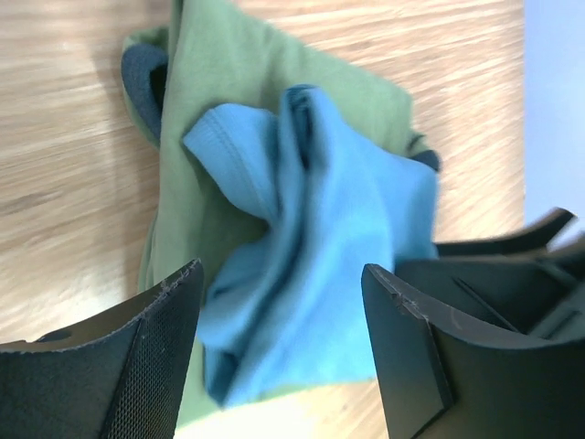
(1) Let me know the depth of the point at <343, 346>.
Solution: 18.3 cm
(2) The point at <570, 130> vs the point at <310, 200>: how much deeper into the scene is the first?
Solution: 29.7 cm
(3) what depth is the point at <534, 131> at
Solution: 47.3 cm
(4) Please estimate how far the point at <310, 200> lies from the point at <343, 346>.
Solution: 7.8 cm
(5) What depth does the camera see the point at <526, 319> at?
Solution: 20.3 cm
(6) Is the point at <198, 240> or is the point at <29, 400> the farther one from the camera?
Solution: the point at <198, 240>
